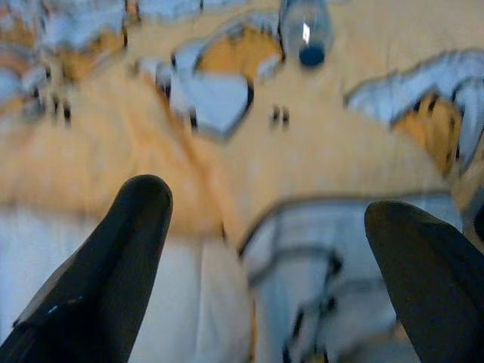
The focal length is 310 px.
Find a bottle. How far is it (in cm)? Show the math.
Location: (306, 29)
Opposite edges: (280, 34), (332, 34)
Apparent span = 332 - 280 = 52 px
True span ≈ 6.8 cm
Depth = focal length * true span / apparent span = 310 * 6.8 / 52 = 40.5 cm
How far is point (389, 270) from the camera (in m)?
0.09
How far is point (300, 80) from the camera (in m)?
0.36
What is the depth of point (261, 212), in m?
0.25
